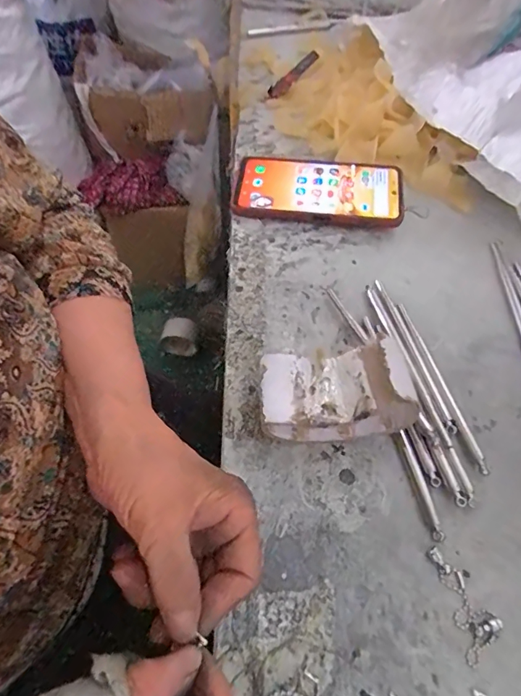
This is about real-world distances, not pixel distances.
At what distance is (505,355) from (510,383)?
0.027 meters

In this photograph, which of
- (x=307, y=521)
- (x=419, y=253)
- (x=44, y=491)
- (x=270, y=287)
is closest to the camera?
(x=44, y=491)

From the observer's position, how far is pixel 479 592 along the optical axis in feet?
0.849

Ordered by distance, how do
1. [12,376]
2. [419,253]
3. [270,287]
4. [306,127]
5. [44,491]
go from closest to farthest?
[12,376] < [44,491] < [270,287] < [419,253] < [306,127]

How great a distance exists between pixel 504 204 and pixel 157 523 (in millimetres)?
431

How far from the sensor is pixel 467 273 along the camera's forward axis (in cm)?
40.3

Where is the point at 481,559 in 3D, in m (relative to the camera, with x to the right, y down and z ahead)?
(0.137, 0.131, 0.268)

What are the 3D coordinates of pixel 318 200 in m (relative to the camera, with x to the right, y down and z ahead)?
(0.057, -0.144, 0.423)

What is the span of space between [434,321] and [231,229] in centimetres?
20.6

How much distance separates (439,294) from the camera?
0.390 metres

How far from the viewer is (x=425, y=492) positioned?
0.934 ft

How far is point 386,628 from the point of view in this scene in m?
0.245

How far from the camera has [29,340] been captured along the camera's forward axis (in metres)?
0.235

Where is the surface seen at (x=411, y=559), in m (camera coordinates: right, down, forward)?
(0.093, 0.129, 0.265)

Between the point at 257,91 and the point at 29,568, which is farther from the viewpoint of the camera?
the point at 257,91

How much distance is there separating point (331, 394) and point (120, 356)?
13.6 centimetres

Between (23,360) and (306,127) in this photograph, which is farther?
(306,127)

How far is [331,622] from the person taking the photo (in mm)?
245

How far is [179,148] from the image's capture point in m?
0.868

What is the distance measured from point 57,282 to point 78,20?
3.110 ft

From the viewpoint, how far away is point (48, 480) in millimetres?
249

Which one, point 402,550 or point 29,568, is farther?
point 402,550

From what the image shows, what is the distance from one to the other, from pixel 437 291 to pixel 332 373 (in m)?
0.165
